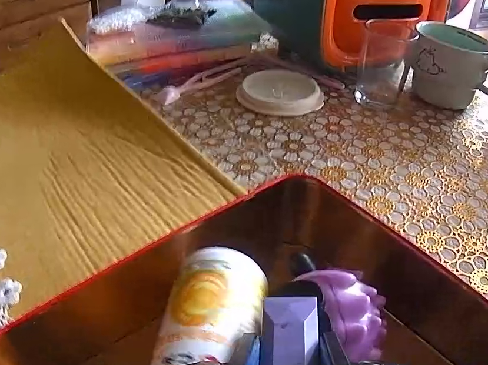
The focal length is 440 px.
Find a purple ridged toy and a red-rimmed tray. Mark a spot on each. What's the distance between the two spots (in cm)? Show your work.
Purple ridged toy: pixel (354, 312), depth ~ 17.9 cm
Red-rimmed tray: pixel (128, 300), depth ~ 19.6 cm
Offset in the image plane ~ 10.2 cm
Depth offset = 19.6 - 17.9 = 1.7 cm
Total distance = sqrt(offset in the image plane**2 + depth offset**2) = sqrt(10.2**2 + 1.7**2) = 10.3 cm
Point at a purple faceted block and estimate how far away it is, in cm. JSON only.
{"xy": [290, 338], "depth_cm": 14.6}
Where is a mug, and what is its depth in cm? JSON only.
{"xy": [454, 62], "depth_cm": 38.1}
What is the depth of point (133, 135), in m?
0.348
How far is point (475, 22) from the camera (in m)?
2.016
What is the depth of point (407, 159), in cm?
35.8
